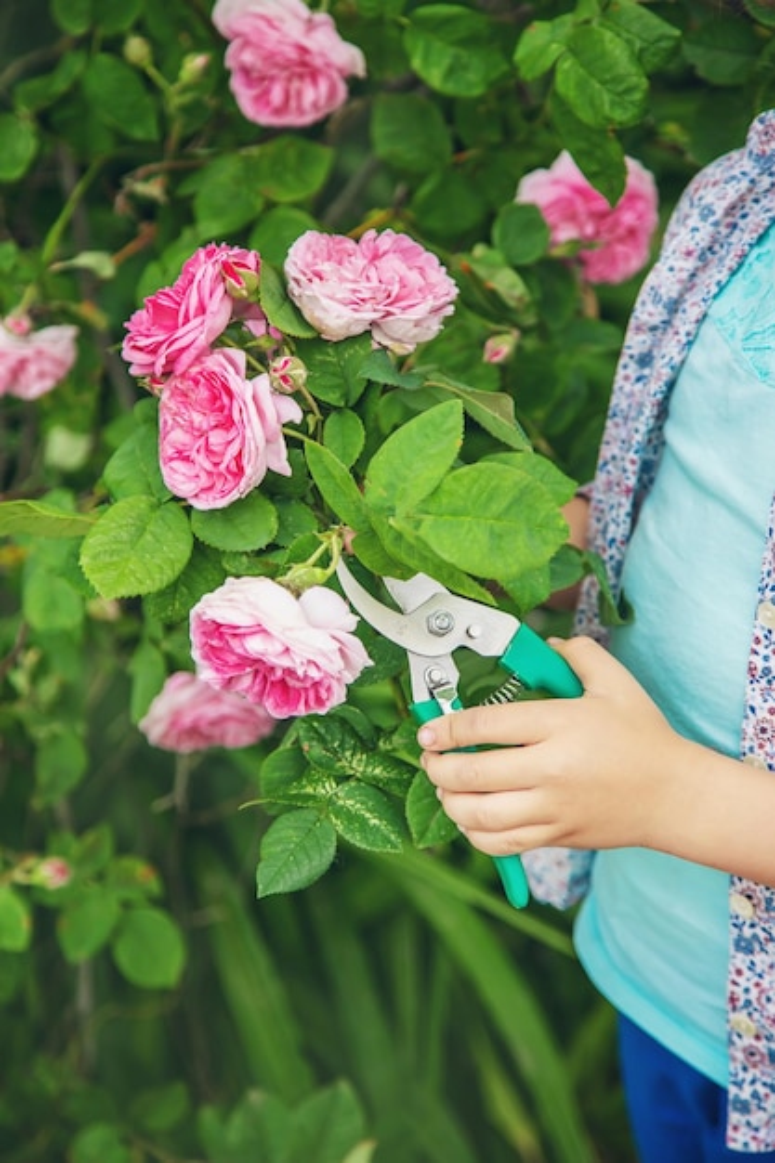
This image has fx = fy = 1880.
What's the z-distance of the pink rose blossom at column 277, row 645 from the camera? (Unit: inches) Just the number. 33.7
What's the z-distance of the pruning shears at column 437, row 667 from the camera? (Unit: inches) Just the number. 36.5
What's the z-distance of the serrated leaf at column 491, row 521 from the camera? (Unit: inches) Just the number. 33.4
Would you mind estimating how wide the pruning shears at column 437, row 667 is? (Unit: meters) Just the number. 0.064
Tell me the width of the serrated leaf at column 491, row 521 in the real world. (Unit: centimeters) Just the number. 5.1
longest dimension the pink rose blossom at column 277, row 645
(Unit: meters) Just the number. 0.082
